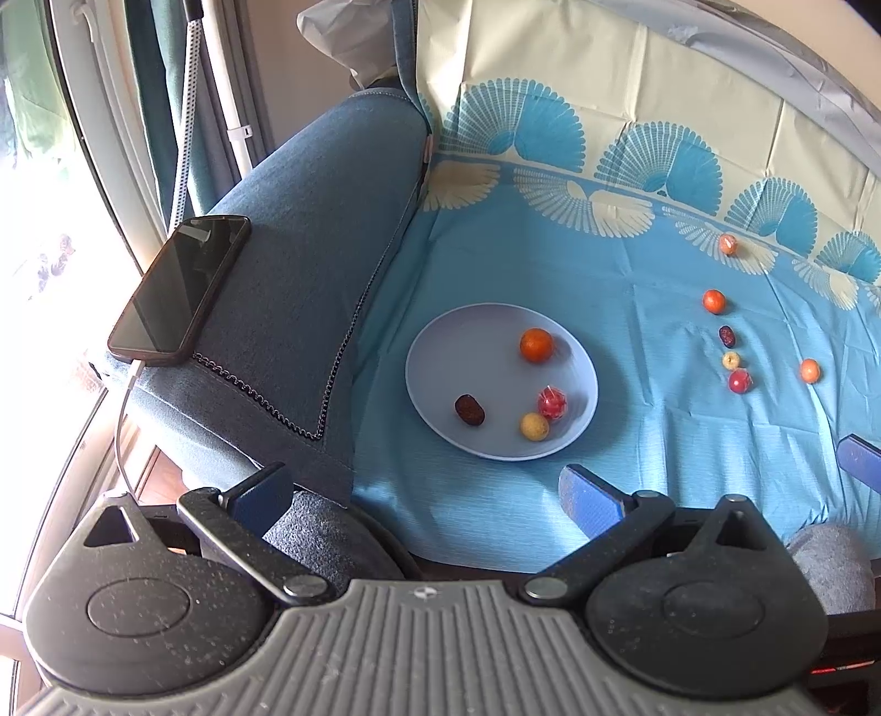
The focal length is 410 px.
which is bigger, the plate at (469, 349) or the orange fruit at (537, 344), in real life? the plate
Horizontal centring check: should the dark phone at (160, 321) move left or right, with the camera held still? right
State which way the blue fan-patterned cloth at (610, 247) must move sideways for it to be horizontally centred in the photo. left
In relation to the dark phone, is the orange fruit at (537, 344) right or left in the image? right
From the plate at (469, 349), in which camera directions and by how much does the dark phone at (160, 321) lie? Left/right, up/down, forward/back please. left: 23.5 cm / up: 1.3 cm / back: 18.8 cm
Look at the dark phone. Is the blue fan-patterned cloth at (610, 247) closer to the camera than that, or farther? farther
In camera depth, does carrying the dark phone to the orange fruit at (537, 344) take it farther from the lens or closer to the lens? farther
